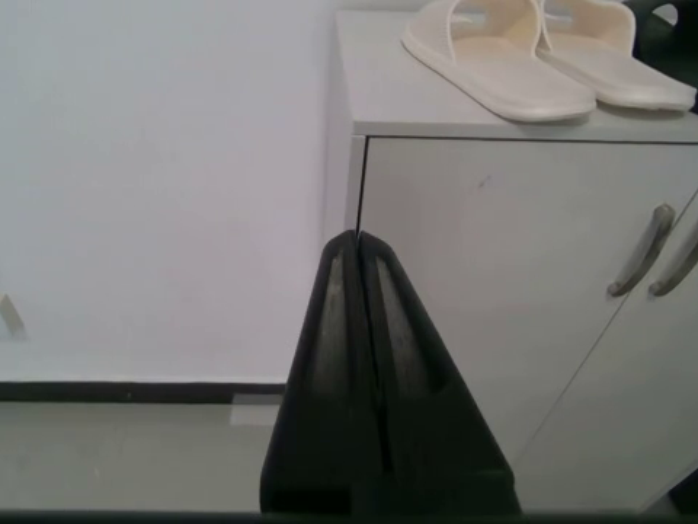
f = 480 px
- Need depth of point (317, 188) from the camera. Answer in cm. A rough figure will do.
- About 54 centimeters
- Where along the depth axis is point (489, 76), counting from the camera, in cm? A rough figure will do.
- About 28 centimeters
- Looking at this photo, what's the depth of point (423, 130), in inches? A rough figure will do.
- About 10 inches
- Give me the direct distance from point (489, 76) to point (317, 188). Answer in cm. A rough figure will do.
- About 29 centimeters
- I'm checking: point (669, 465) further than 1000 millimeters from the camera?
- No
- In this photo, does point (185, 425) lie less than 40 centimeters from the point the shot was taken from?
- No
